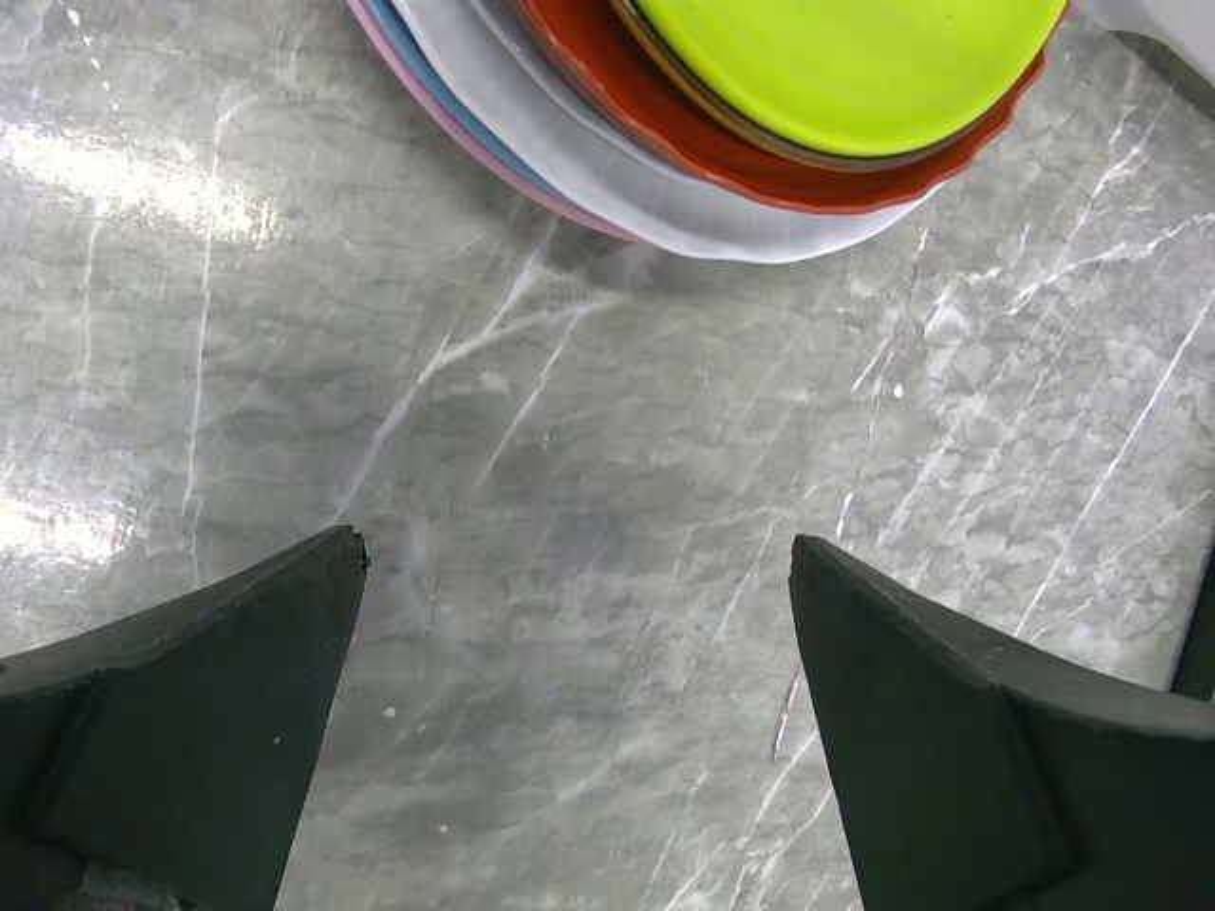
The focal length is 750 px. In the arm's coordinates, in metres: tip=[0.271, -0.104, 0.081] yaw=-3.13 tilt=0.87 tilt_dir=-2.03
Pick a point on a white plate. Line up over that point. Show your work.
White plate: at (697, 219)
Going straight down, the gripper lands at: (468, 491)
Offset right in the image ≈ 0.041 m
Offset up in the image ≈ 0.071 m
Image right, in the arm's axes = (cos(yaw), sin(yaw)) = (cos(-3.13), sin(-3.13)) = (-1.000, -0.012)
Image up, in the arm's axes = (-sin(yaw), cos(yaw)) = (0.012, -1.000)
Move = offset right * image right + offset up * image up = 0.041 * (-1.000, -0.012) + 0.071 * (0.012, -1.000) = (-0.040, -0.071) m
New position = tip + move = (0.271, -0.104) + (-0.040, -0.071) = (0.231, -0.175) m
Length of the move = sqrt((-0.040)^2 + (-0.071)^2) = 0.081 m
Lined up to begin with (within 0.02 m)? 0.081 >= 0.02, so no
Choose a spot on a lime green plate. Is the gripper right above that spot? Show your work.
Lime green plate: at (859, 76)
Going straight down, the gripper lands at: (468, 491)
Offset right in the image ≈ 0.059 m
Offset up in the image ≈ 0.096 m
Image right, in the arm's axes = (cos(yaw), sin(yaw)) = (cos(-3.13), sin(-3.13)) = (-1.000, -0.012)
Image up, in the arm's axes = (-sin(yaw), cos(yaw)) = (0.012, -1.000)
Move = offset right * image right + offset up * image up = 0.059 * (-1.000, -0.012) + 0.096 * (0.012, -1.000) = (-0.058, -0.097) m
New position = tip + move = (0.271, -0.104) + (-0.058, -0.097) = (0.213, -0.201) m
Length of the move = sqrt((-0.058)^2 + (-0.097)^2) = 0.113 m
Lined up (within 0.02 m)? 0.113 >= 0.02, so no
